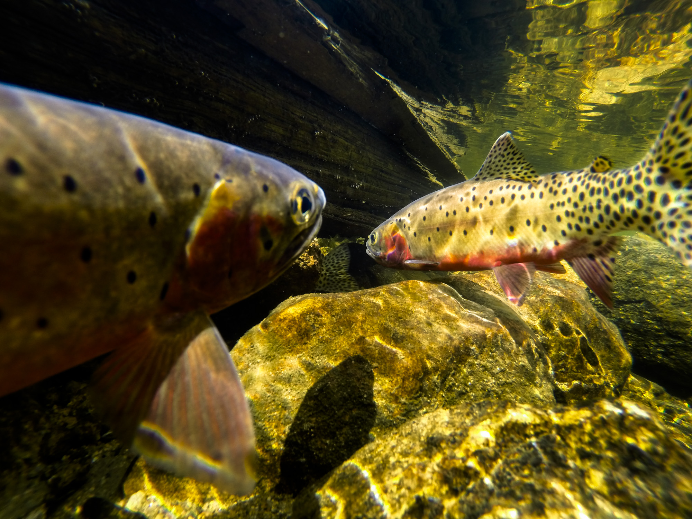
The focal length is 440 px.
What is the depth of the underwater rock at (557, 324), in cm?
39.6
